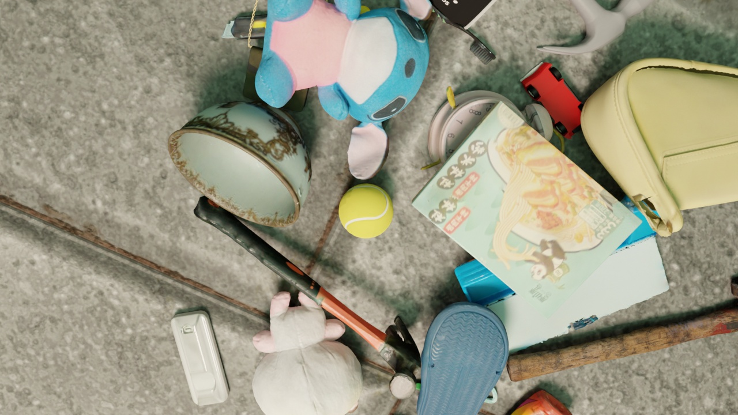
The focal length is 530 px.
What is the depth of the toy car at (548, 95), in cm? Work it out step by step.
Edge pixels: (533, 68), (580, 129)
Real size: about 9.0 cm
Size in the image = sqrt((580 - 533)^2 + (129 - 68)^2) = 77 px
Distance from the camera = focal length * real size / size in the image = 530 * 9.0 / 77 = 61.9 cm
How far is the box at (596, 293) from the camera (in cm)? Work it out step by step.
Edge pixels: (470, 300), (651, 227)
Real size: about 24.3 cm
Size in the image = sqrt((651 - 470)^2 + (300 - 227)^2) = 195 px
Distance from the camera = focal length * real size / size in the image = 530 * 24.3 / 195 = 66.0 cm
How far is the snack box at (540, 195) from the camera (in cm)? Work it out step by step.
Edge pixels: (455, 149), (595, 270)
Real size: about 19.9 cm
Size in the image = sqrt((595 - 455)^2 + (270 - 149)^2) = 185 px
Distance from the camera = focal length * real size / size in the image = 530 * 19.9 / 185 = 57.0 cm
